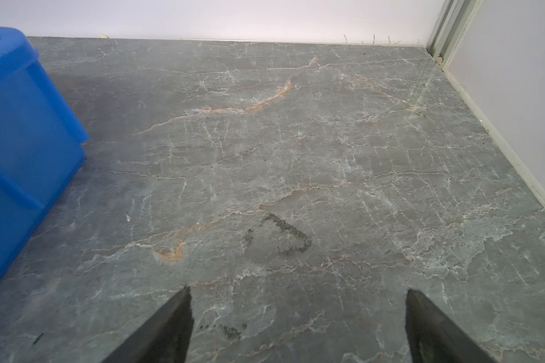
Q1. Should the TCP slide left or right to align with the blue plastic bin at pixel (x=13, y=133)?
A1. Left

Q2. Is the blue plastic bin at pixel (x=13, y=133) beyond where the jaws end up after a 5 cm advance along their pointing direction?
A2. Yes

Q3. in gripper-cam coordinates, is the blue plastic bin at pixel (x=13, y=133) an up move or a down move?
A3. Up

